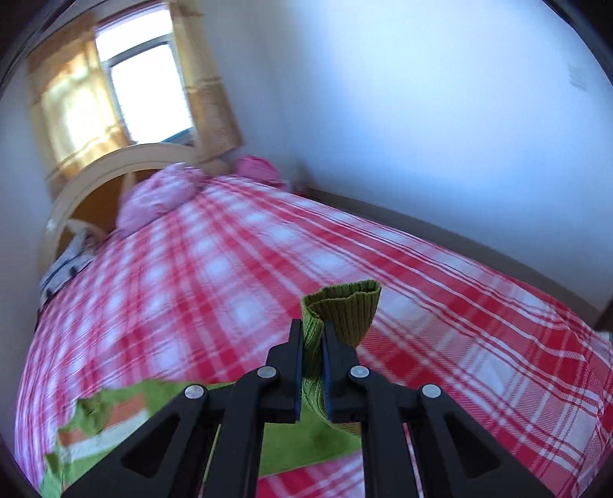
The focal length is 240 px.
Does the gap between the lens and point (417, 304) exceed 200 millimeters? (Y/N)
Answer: Y
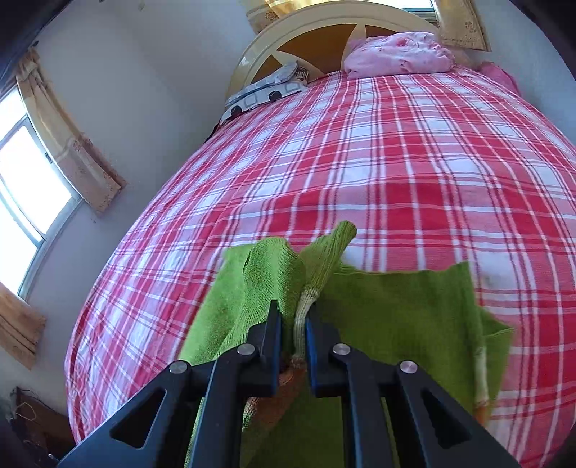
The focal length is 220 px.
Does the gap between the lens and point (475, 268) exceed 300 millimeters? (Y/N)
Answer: N
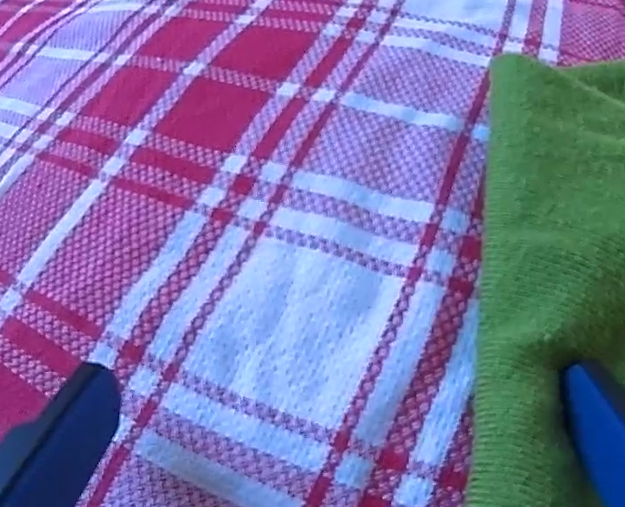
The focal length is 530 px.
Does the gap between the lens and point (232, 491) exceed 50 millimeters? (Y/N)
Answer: Y
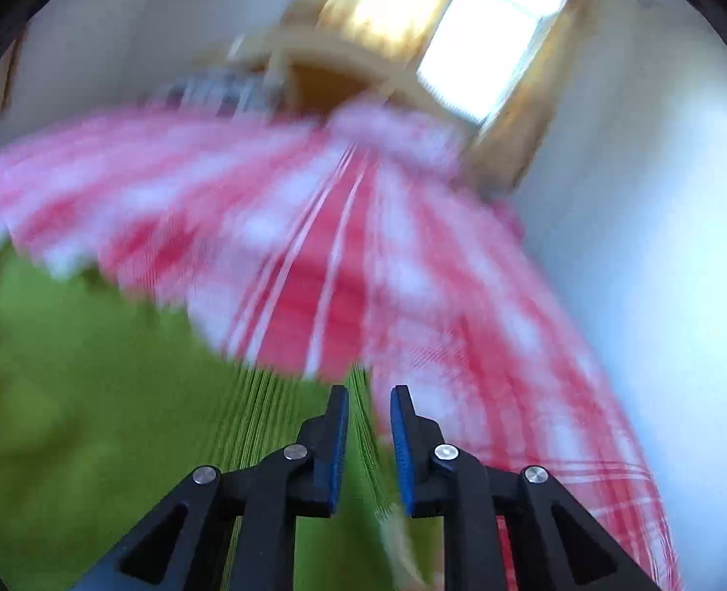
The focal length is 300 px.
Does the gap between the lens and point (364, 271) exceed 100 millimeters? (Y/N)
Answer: Y
